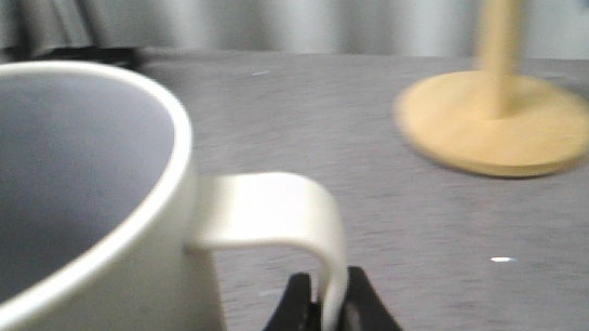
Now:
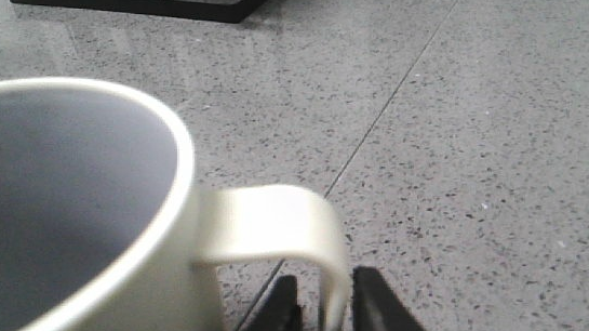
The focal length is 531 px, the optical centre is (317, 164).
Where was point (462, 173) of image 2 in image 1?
[251, 268]
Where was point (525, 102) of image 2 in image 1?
hidden
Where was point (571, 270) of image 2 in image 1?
out of view
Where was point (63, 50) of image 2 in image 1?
out of view
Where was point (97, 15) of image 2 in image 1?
out of view
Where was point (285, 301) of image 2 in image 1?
on the gripper
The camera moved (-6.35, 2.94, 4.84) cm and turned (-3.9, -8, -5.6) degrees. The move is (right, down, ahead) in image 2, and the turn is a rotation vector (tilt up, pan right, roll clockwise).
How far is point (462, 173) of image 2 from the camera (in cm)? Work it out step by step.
Match in image 1: (251, 268)
Lens distortion: small
Corrected for the turn = (251, 268) rotated by (3.9, 8, 5.6) degrees = (318, 227)
Shift in x = 318 - 462 = -144 px
Pixels from centre = 318 - 317 = 1 px
Depth = (focal length * move right - pixels from centre * move ahead) / shift = (531 * (-6.35) - 1 * 4.84) / (-144) = (-3371.85 - 4.84) / (-144) = -3376.69 / (-144) = 23.4 cm
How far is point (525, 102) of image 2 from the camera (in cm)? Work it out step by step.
Match in image 1: hidden, so can't triangulate
Estimated depth ≈ 28.0 cm
